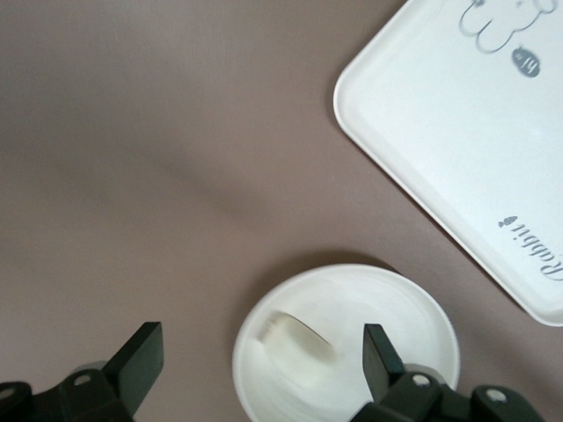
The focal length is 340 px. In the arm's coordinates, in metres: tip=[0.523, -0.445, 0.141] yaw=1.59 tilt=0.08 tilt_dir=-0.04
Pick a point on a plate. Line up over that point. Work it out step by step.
Plate: pixel (335, 299)
Going straight down, the gripper lands at: (273, 256)
Gap right in the image ≈ 0.055 m
Gap up in the image ≈ -0.040 m
Image right, in the arm's axes = (cos(yaw), sin(yaw)) = (cos(1.59), sin(1.59)) = (-0.019, 1.000)
Image up, in the arm's axes = (-sin(yaw), cos(yaw)) = (-1.000, -0.019)
Move = gap right × image right + gap up × image up = 0.055 × (-0.019, 1.000) + (-0.040) × (-1.000, -0.019) = (0.039, 0.056) m
Goal = tip + move = (0.523, -0.445) + (0.039, 0.056) = (0.562, -0.389) m
Length of the move = √(0.039² + 0.056²) = 0.068 m
Already lined up (within 0.02 m)? 0.068 ≥ 0.02, so no
